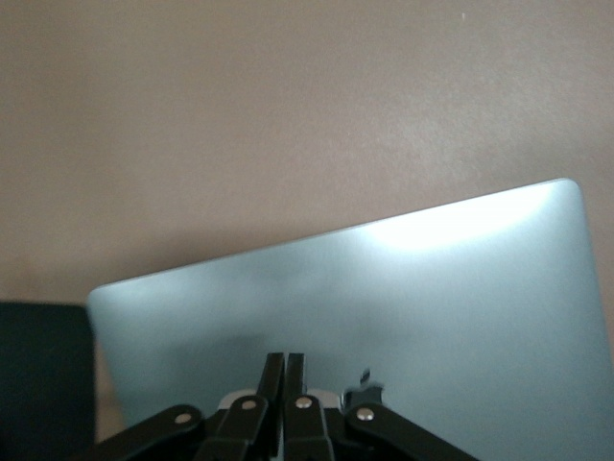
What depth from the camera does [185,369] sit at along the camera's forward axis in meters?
0.23

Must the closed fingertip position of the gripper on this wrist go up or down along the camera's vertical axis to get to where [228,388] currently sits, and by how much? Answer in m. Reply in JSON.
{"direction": "down", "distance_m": 0.034}

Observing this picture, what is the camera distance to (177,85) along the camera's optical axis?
225 millimetres

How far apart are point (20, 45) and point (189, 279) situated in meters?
0.18

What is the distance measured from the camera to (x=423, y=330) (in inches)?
8.88

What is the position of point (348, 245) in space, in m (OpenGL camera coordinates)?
(0.023, -0.006, -0.224)

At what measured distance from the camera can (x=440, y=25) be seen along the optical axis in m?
0.22

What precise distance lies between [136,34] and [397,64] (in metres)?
0.16

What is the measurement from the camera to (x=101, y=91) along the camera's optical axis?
0.23 meters

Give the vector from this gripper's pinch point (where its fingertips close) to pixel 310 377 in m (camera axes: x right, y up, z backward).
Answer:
(0.011, -0.026, -0.066)

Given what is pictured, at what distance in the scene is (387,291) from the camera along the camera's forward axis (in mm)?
225

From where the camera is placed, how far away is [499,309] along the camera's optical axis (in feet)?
0.73

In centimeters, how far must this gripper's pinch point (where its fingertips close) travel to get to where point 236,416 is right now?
5.5

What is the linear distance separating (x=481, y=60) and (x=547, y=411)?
216 millimetres

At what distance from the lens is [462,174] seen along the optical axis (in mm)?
223

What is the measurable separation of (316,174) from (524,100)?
13.0cm

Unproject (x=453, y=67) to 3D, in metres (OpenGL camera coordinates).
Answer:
(0.085, 0.099, -0.218)

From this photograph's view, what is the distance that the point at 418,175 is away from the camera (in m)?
0.22

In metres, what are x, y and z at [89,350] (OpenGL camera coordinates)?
(-0.144, -0.075, -0.241)

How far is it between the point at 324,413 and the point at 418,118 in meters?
0.17

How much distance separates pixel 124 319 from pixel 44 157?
0.11m

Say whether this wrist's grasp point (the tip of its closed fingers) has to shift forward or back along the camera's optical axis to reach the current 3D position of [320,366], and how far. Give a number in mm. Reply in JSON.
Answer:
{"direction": "forward", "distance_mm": 65}
